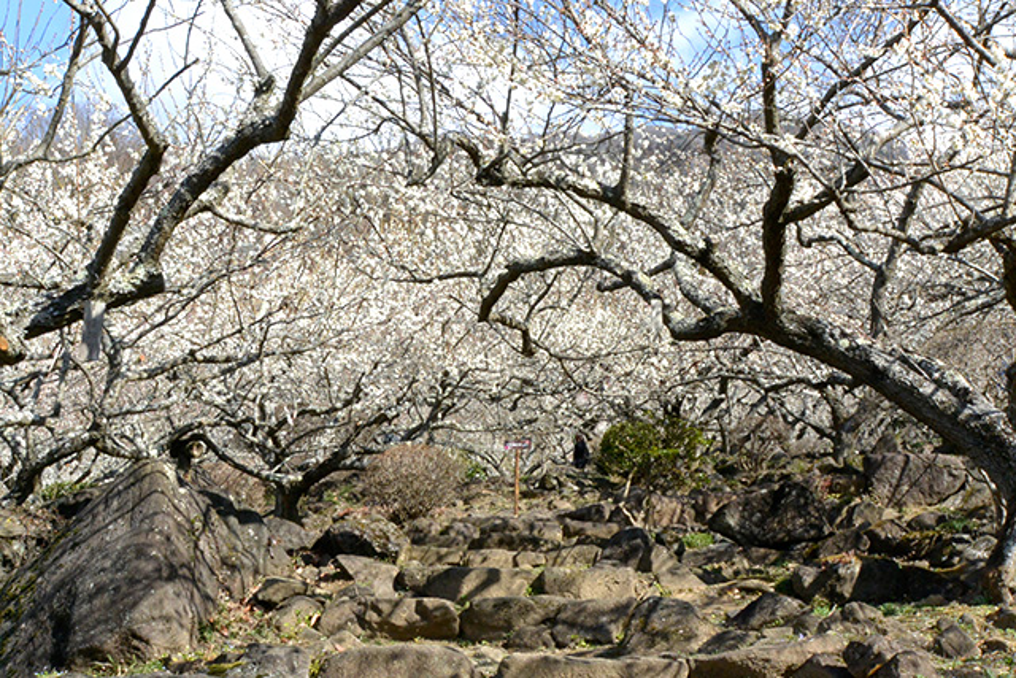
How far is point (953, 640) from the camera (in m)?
5.434
